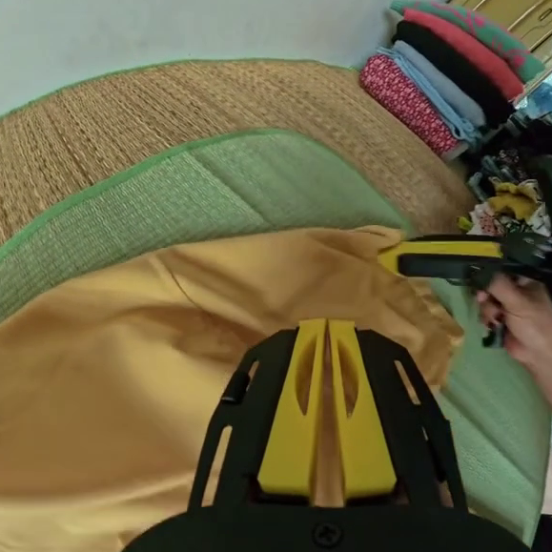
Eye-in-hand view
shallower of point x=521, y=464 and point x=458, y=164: point x=521, y=464
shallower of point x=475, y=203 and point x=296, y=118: point x=296, y=118
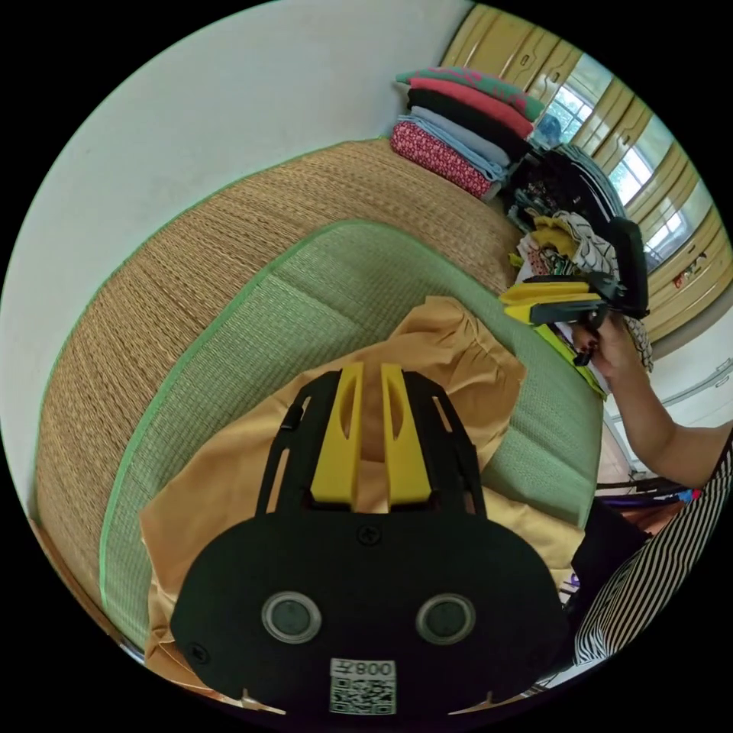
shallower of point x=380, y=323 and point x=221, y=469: point x=221, y=469
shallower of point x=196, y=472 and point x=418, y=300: point x=196, y=472
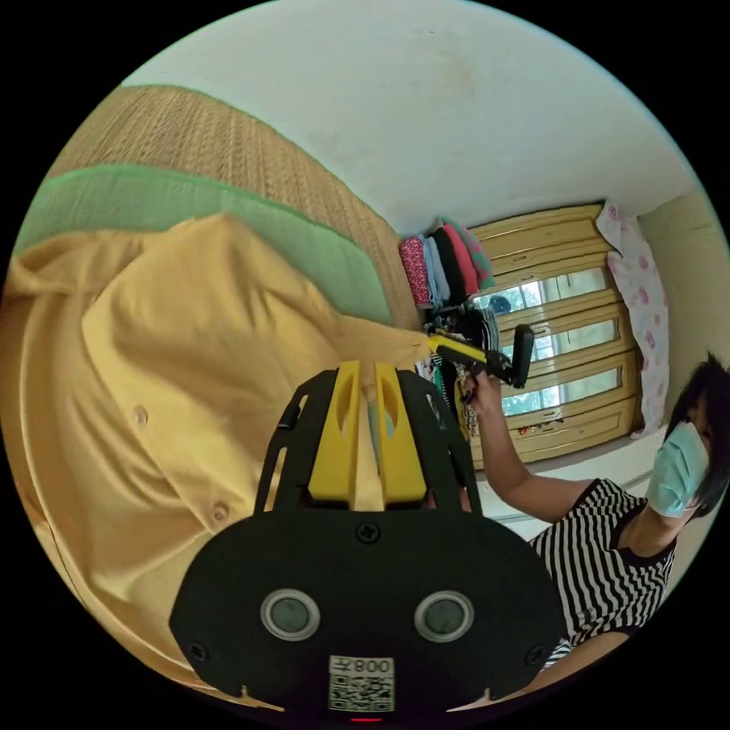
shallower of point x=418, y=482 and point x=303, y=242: point x=418, y=482
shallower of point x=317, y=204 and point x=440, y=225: point x=317, y=204
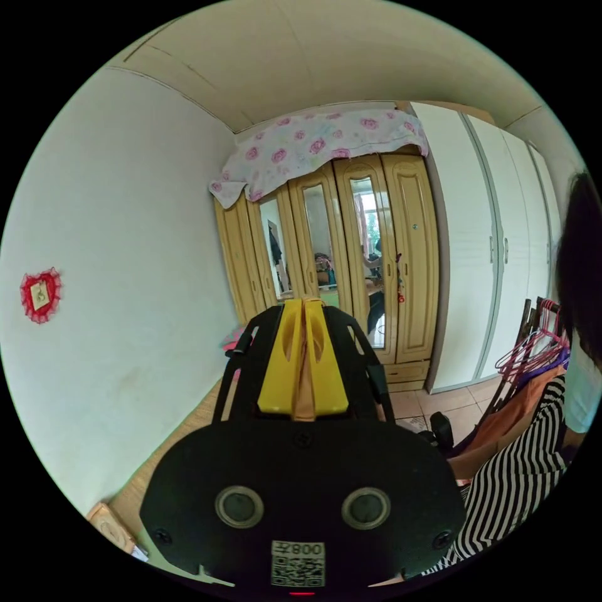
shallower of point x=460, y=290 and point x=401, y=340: point x=460, y=290
